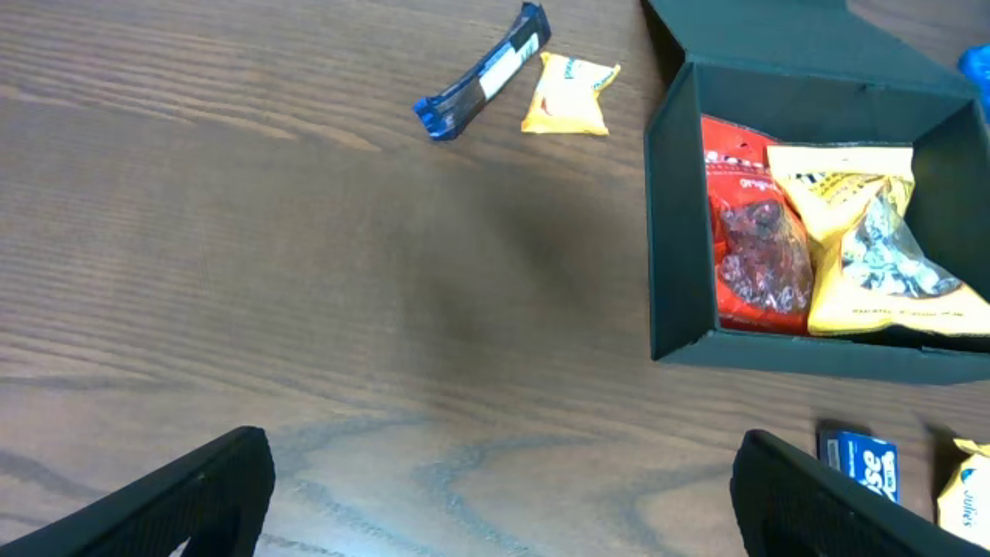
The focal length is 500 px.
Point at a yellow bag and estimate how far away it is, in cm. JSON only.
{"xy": [565, 113], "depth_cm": 36.4}
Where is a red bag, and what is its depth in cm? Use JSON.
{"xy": [764, 279], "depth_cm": 31.2}
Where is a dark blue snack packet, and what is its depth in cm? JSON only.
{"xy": [444, 110], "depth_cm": 35.3}
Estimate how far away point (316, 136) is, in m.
0.366
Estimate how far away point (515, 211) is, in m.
0.359
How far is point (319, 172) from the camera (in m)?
0.357
